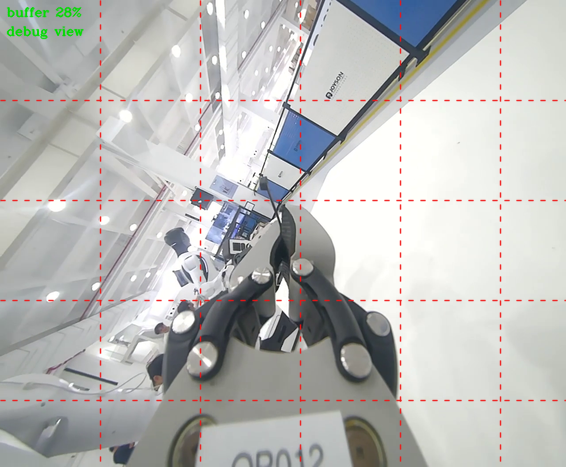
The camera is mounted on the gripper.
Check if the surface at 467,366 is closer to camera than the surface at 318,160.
Yes
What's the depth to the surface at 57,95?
Around 3.54 m
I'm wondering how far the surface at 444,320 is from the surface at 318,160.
Around 3.80 m
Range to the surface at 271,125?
Around 6.36 m
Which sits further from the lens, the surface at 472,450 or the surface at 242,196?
The surface at 242,196
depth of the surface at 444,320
Around 0.20 m
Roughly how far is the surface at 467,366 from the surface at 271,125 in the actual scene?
Around 7.00 m
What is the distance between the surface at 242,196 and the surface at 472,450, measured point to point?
Around 5.17 m
